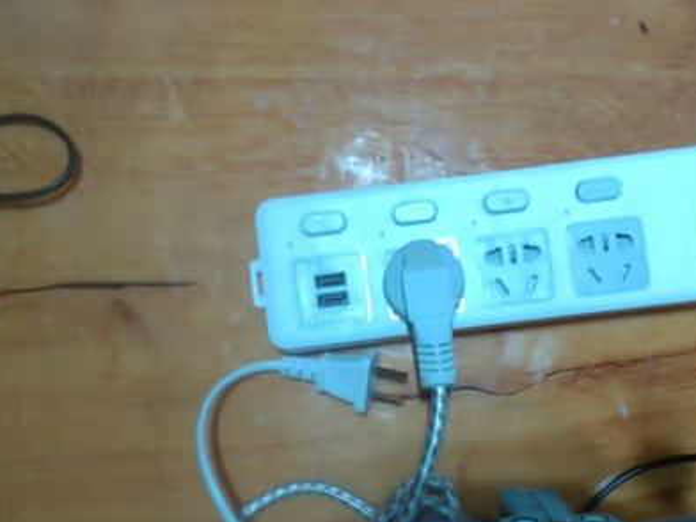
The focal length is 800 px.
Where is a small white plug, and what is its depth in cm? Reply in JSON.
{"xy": [343, 375], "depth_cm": 37.7}
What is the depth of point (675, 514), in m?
0.391
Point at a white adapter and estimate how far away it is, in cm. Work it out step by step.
Location: (597, 237)
Endpoints: (482, 175), (500, 323)
Span in the image = sqrt((500 - 482)^2 + (323 - 175)^2) = 149 px
Physical span: about 6.8 cm
Depth = focal length * physical span / span in the image = 800 * 6.8 / 149 = 36.5 cm
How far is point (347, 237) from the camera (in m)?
0.366
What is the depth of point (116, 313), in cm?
39.6
